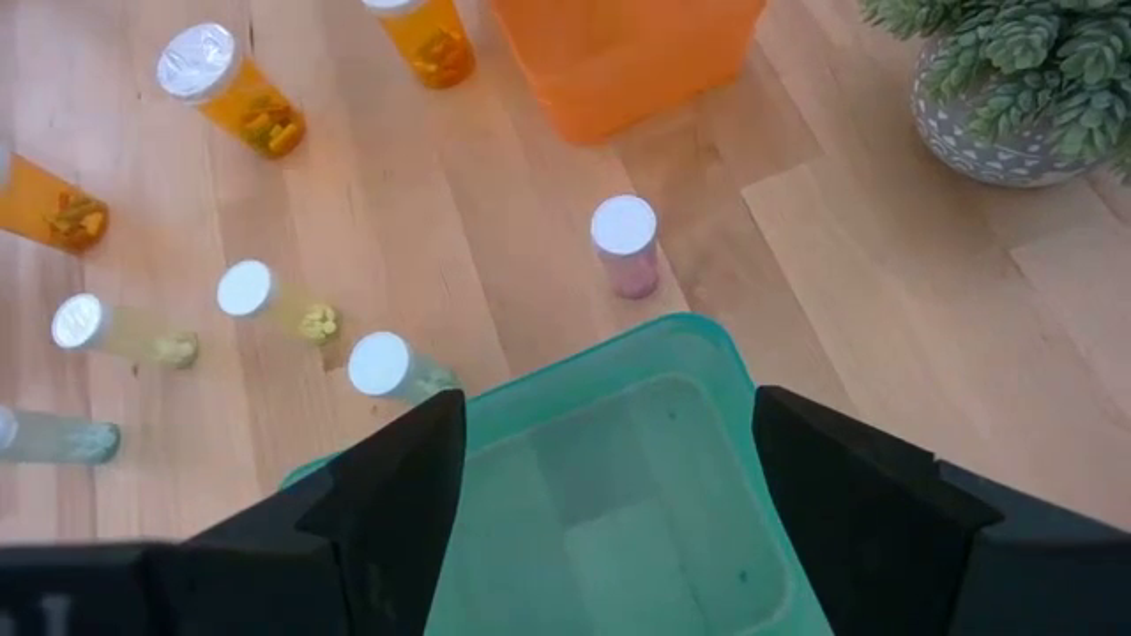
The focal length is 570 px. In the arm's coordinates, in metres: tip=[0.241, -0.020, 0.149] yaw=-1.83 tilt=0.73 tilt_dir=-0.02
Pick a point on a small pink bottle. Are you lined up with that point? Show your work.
Small pink bottle: at (622, 228)
Spot straight below the gripper: (662, 477)
Error right in the picture ≈ -0.007 m
Error up in the picture ≈ 0.091 m
Picture right, in the arm's axes = (cos(yaw), sin(yaw)) = (cos(-1.83), sin(-1.83)) = (-0.256, -0.967)
Picture up, in the arm's axes = (-sin(yaw), cos(yaw)) = (0.967, -0.256)
Move = error right · picture right + error up · picture up = -0.007 · (-0.256, -0.967) + 0.091 · (0.967, -0.256) = (0.090, -0.017) m
Target = tip + move = (0.241, -0.020) + (0.090, -0.017) = (0.331, -0.037) m
Length of the move = √(0.090² + (-0.017)²) = 0.092 m
Lined up (within 0.02 m)? 0.092 ≥ 0.02, so no
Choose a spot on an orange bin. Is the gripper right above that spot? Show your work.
Orange bin: at (619, 55)
Spot straight below the gripper: (662, 477)
Error right in the picture ≈ -0.005 m
Error up in the picture ≈ 0.175 m
Picture right, in the arm's axes = (cos(yaw), sin(yaw)) = (cos(-1.83), sin(-1.83)) = (-0.256, -0.967)
Picture up, in the arm's axes = (-sin(yaw), cos(yaw)) = (0.967, -0.256)
Move = error right · picture right + error up · picture up = -0.005 · (-0.256, -0.967) + 0.175 · (0.967, -0.256) = (0.171, -0.040) m
Target = tip + move = (0.241, -0.020) + (0.171, -0.040) = (0.412, -0.060) m
Length of the move = √(0.171² + (-0.040)²) = 0.176 m
Lined up (within 0.02 m)? 0.176 ≥ 0.02, so no
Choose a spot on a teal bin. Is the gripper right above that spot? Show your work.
Teal bin: at (619, 532)
Spot straight below the gripper: (662, 477)
Error right in the picture ≈ -0.021 m
Error up in the picture ≈ -0.024 m
Picture right, in the arm's axes = (cos(yaw), sin(yaw)) = (cos(-1.83), sin(-1.83)) = (-0.256, -0.967)
Picture up, in the arm's axes = (-sin(yaw), cos(yaw)) = (0.967, -0.256)
Move = error right · picture right + error up · picture up = -0.021 · (-0.256, -0.967) + (-0.024) · (0.967, -0.256) = (-0.018, 0.026) m
Target = tip + move = (0.241, -0.020) + (-0.018, 0.026) = (0.223, 0.006) m
Length of the move = √((-0.018)² + 0.026²) = 0.032 m
Lined up (within 0.02 m)? 0.032 ≥ 0.02, so no
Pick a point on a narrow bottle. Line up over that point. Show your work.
Narrow bottle: at (45, 439)
Spot straight below the gripper: (662, 477)
Error right in the picture ≈ -0.294 m
Error up in the picture ≈ 0.018 m
Picture right, in the arm's axes = (cos(yaw), sin(yaw)) = (cos(-1.83), sin(-1.83)) = (-0.256, -0.967)
Picture up, in the arm's axes = (-sin(yaw), cos(yaw)) = (0.967, -0.256)
Move = error right · picture right + error up · picture up = -0.294 · (-0.256, -0.967) + 0.018 · (0.967, -0.256) = (0.093, 0.280) m
Target = tip + move = (0.241, -0.020) + (0.093, 0.280) = (0.334, 0.260) m
Length of the move = √(0.093² + 0.280²) = 0.295 m
Lined up already (within 0.02 m)? 0.295 ≥ 0.02, so no
